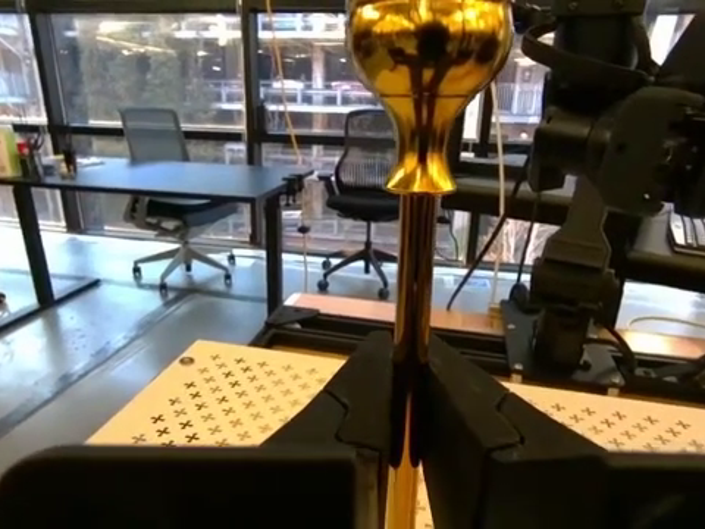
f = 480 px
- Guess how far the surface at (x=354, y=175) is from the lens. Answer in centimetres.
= 313
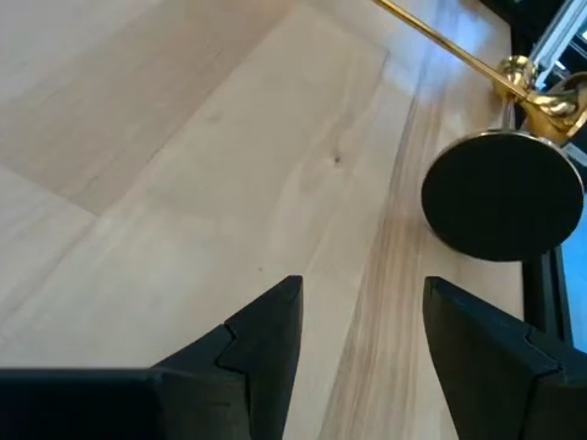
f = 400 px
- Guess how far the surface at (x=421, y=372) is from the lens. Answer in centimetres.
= 15
